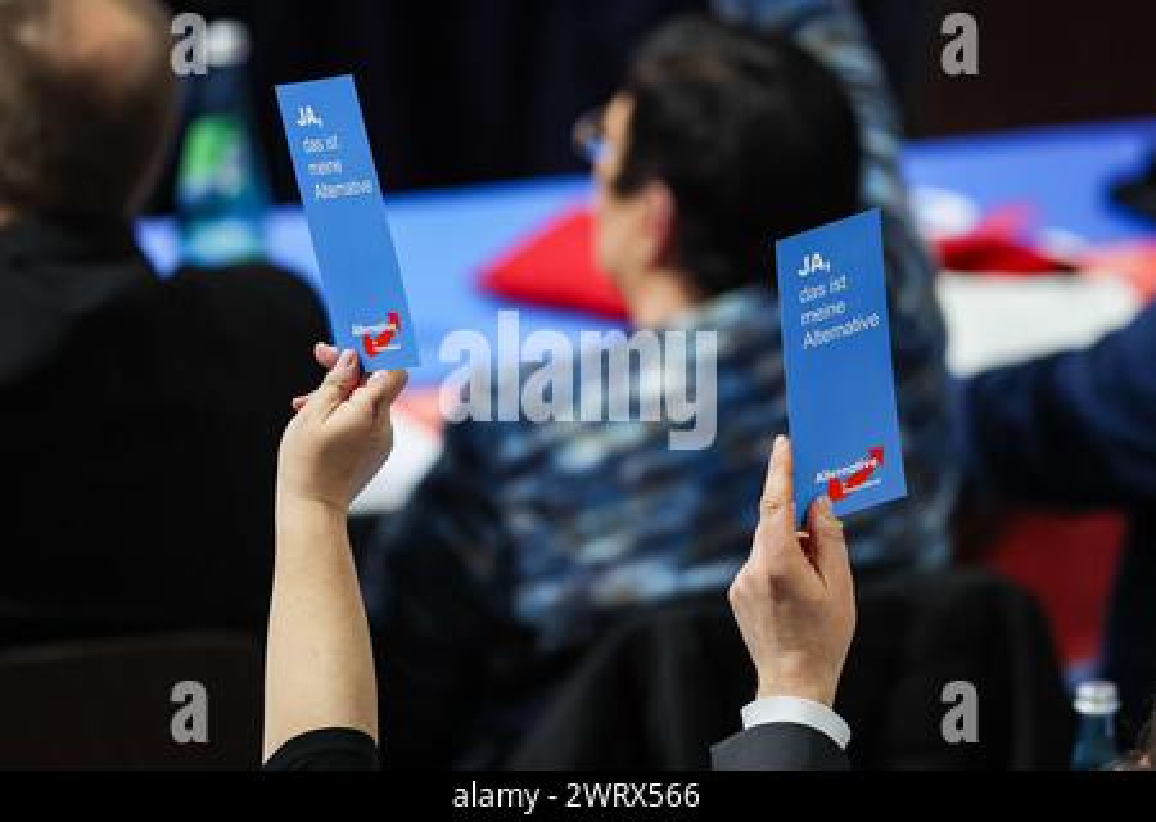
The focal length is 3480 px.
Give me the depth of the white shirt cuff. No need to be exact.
Approximately 2.2 m.

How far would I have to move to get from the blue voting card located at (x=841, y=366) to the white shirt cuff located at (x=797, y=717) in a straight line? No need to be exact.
Approximately 0.2 m.

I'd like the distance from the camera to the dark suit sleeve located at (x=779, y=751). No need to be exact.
Approximately 2.2 m.

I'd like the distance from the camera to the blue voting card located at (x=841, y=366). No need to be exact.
Approximately 2.2 m.

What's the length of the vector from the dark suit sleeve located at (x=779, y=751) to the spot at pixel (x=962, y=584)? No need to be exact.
Approximately 0.8 m.

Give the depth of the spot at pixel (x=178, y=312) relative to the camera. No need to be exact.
Approximately 3.0 m.

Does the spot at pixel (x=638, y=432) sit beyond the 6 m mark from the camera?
No.

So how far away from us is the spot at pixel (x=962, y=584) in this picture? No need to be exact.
Approximately 3.0 m.

